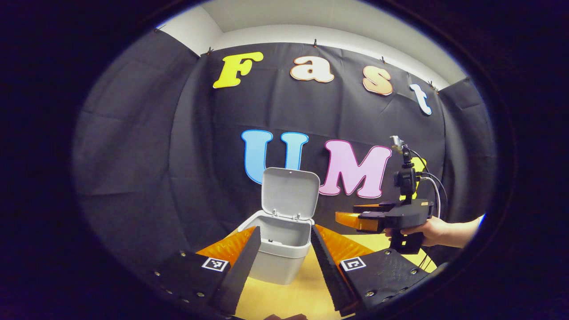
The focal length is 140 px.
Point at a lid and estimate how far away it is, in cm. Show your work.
Position in the image: (291, 186)
Opposite edges: (261, 190), (317, 197)
Span in pixels = √((317 − 261)² + (197 − 190)²) = 56 px
Real span ≈ 19.9 cm
Depth = focal length × real span / span in pixels = 140 × 19.9 / 56 = 49.8 cm
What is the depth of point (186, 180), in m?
0.72
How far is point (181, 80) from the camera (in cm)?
57.9
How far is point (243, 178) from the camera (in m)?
0.78
